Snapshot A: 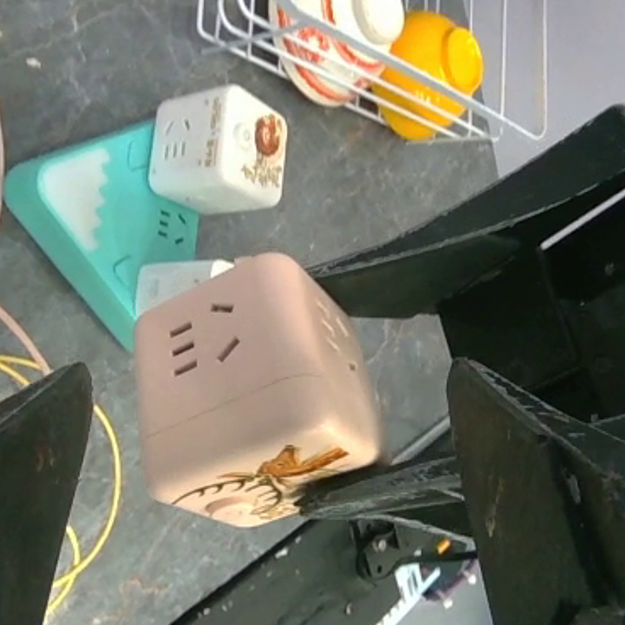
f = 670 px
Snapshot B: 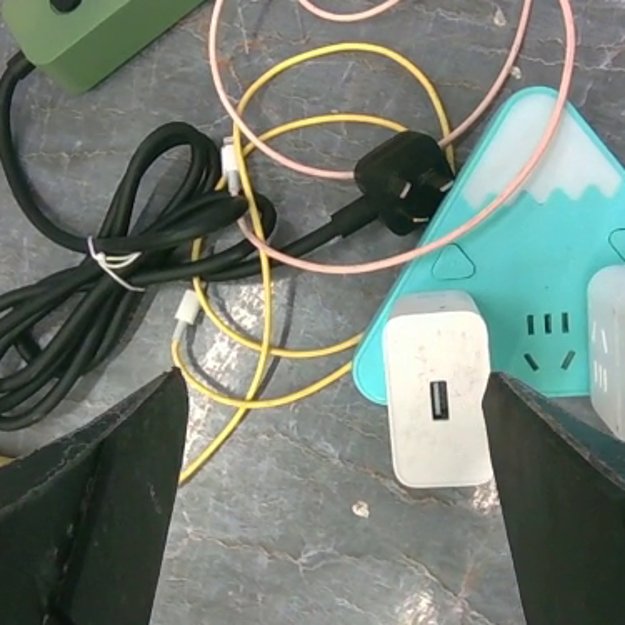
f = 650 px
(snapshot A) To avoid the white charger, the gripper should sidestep right.
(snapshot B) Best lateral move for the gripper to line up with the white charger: right.
